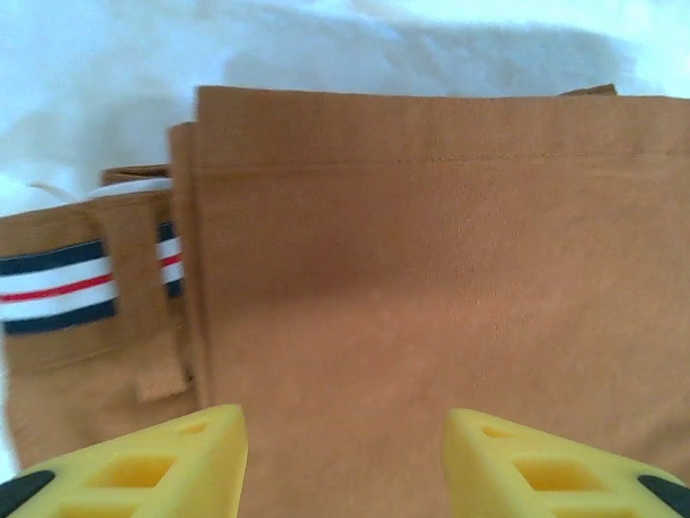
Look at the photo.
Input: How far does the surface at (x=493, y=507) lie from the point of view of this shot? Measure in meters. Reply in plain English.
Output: The surface at (x=493, y=507) is at a depth of 0.065 m.
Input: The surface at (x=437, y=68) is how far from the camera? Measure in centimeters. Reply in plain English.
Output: The camera sees the surface at (x=437, y=68) at a depth of 17.6 cm.
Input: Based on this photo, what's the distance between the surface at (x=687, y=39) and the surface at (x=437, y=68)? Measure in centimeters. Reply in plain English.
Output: A string stretched from the surface at (x=687, y=39) to the surface at (x=437, y=68) would measure 12.7 cm.
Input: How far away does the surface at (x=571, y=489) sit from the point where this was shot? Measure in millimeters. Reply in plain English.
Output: Looking through the camera, the surface at (x=571, y=489) is about 71 mm away.
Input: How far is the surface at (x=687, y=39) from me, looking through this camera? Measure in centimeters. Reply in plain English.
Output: From the lens, the surface at (x=687, y=39) is about 20.6 cm away.
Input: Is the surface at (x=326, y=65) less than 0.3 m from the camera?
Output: yep
